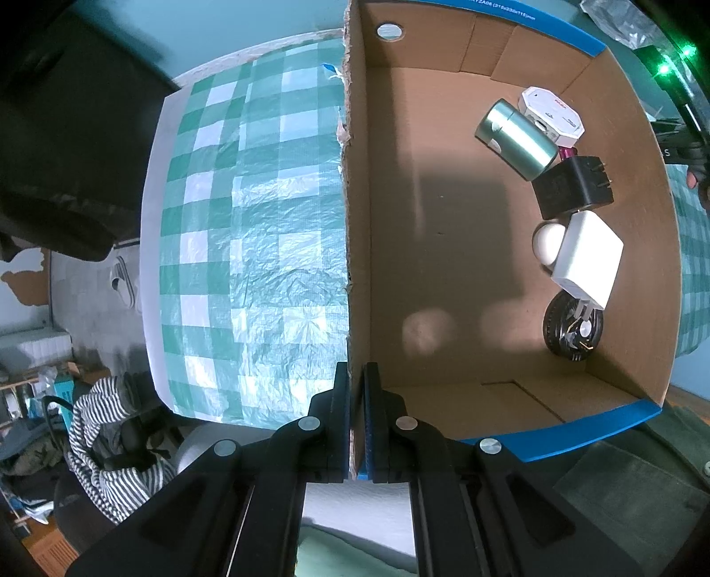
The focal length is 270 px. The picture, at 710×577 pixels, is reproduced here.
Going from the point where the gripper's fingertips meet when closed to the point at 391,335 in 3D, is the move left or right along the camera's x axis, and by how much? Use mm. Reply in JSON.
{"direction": "right", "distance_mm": 29}

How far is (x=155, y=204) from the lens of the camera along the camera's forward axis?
0.718 ft

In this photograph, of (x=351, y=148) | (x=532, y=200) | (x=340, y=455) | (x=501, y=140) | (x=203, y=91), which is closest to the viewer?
(x=340, y=455)

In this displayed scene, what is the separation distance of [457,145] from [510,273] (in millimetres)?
114

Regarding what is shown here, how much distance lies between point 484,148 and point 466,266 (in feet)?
0.349

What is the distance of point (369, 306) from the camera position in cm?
19.2

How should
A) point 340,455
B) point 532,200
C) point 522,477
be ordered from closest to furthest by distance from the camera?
point 522,477 → point 340,455 → point 532,200

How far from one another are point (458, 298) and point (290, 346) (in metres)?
0.137

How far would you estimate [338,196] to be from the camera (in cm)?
20.1

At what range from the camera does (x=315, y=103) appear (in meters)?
0.197

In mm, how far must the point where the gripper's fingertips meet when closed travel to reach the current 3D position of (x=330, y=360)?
82

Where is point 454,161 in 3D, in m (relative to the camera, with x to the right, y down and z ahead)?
(0.083, -0.111, 0.190)

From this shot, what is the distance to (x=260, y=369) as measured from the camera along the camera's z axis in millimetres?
216

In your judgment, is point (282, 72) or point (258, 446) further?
point (282, 72)

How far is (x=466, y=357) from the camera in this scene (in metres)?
0.199

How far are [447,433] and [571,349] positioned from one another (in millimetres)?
137

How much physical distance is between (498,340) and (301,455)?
18.4cm

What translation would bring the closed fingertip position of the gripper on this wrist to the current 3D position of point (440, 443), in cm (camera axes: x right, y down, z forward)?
(2.6, 0.8, -6.1)

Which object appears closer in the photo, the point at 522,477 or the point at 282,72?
the point at 522,477

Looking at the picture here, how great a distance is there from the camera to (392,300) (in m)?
0.202

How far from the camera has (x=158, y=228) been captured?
0.721 ft

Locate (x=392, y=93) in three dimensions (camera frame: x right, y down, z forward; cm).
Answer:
(3.5, -18.2, 19.0)

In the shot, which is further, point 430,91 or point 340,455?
point 430,91

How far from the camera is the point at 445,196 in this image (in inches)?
7.61

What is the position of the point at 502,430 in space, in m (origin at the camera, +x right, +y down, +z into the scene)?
(0.083, 0.074, 0.122)

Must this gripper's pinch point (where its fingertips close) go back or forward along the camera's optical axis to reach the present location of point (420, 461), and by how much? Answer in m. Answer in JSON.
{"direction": "back", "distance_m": 0.068}

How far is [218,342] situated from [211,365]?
0.083ft
